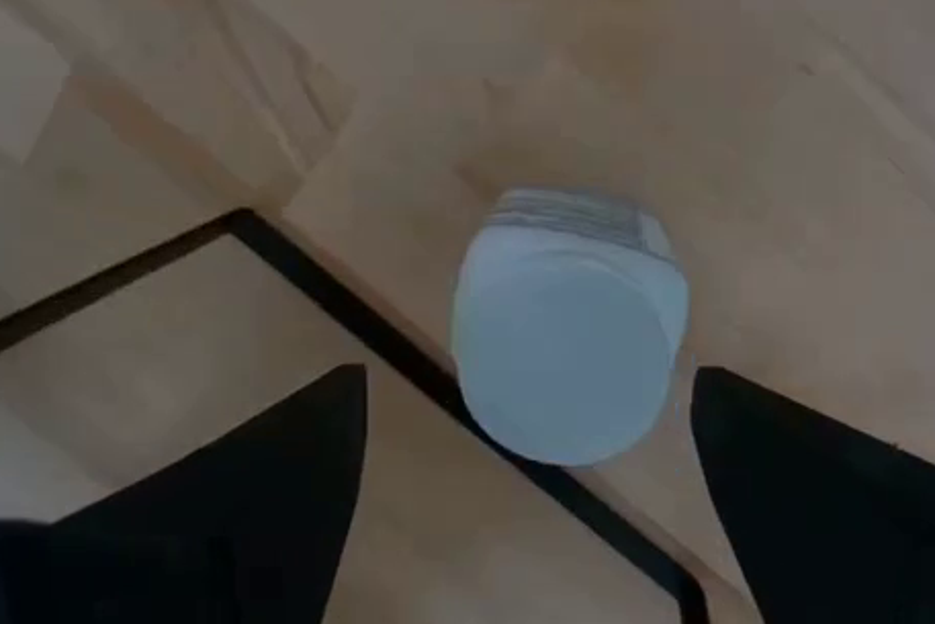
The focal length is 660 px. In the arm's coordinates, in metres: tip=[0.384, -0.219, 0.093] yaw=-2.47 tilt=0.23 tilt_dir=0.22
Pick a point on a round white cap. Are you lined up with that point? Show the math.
Round white cap: at (557, 334)
Spot straight below the gripper: (557, 357)
Gap right in the image ≈ 0.000 m
Gap up in the image ≈ 0.005 m
Image right, in the arm's axes = (cos(yaw), sin(yaw)) = (cos(-2.47), sin(-2.47)) = (-0.783, -0.622)
Image up, in the arm's axes = (-sin(yaw), cos(yaw)) = (0.622, -0.783)
Move = gap right × image right + gap up × image up = 0.000 × (-0.783, -0.622) + 0.005 × (0.622, -0.783) = (0.003, -0.004) m
New position = tip + move = (0.384, -0.219) + (0.003, -0.004) = (0.387, -0.223) m
Length of the move = √(0.003² + (-0.004)²) = 0.005 m
Lined up (within 0.02 m)? 0.005 < 0.02, so yes
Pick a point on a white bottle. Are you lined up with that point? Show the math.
White bottle: at (571, 293)
Spot straight below the gripper: (557, 357)
Gap right in the image ≈ 0.002 m
Gap up in the image ≈ 0.012 m
Image right, in the arm's axes = (cos(yaw), sin(yaw)) = (cos(-2.47), sin(-2.47)) = (-0.783, -0.622)
Image up, in the arm's axes = (-sin(yaw), cos(yaw)) = (0.622, -0.783)
Move = gap right × image right + gap up × image up = 0.002 × (-0.783, -0.622) + 0.012 × (0.622, -0.783) = (0.006, -0.011) m
New position = tip + move = (0.384, -0.219) + (0.006, -0.011) = (0.390, -0.230) m
Length of the move = √(0.006² + (-0.011)²) = 0.013 m
Lined up (within 0.02 m)? 0.013 < 0.02, so yes
